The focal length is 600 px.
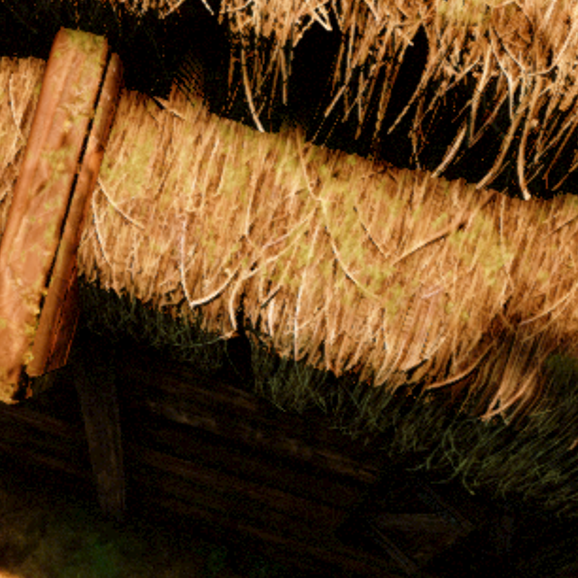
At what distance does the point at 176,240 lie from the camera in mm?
1722

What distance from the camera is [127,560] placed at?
4.40 metres

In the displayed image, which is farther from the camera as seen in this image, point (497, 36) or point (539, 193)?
point (539, 193)

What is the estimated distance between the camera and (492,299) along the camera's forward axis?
176 cm

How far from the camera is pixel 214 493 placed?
12.6ft

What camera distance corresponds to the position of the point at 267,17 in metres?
1.56

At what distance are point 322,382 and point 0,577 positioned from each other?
12.0 feet

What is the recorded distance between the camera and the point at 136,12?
1.60 m

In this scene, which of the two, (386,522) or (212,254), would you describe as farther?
(386,522)

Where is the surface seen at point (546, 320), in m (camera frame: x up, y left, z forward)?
(-0.09, -0.67, 1.76)

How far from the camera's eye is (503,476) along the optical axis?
2.10m

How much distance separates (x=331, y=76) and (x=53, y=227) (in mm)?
881

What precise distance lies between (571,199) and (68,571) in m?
4.19

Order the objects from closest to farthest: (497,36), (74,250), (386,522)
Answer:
(497,36) < (74,250) < (386,522)

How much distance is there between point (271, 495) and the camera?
3.65 meters

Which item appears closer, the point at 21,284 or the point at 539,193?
the point at 21,284

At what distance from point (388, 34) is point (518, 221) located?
0.61 meters

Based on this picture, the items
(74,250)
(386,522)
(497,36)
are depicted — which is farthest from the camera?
(386,522)

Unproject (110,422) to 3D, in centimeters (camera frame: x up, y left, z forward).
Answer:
(-74, 99, 318)

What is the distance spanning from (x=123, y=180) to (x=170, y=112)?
0.78ft

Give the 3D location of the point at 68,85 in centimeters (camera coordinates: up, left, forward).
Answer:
(56, 62, 164)

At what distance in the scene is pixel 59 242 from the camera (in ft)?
5.40

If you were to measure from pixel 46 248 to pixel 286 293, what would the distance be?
0.69 m
